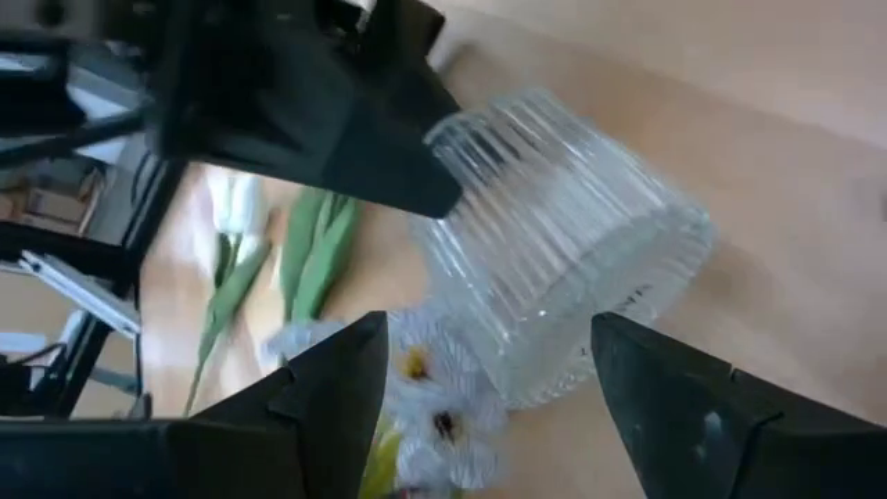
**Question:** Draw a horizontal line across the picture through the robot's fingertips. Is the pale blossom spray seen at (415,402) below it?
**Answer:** yes

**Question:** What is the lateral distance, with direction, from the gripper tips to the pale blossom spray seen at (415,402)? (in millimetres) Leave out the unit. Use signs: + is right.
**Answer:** -19

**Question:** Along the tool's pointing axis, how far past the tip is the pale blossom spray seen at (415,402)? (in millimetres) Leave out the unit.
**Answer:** 10

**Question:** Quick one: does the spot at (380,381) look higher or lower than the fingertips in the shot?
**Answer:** lower

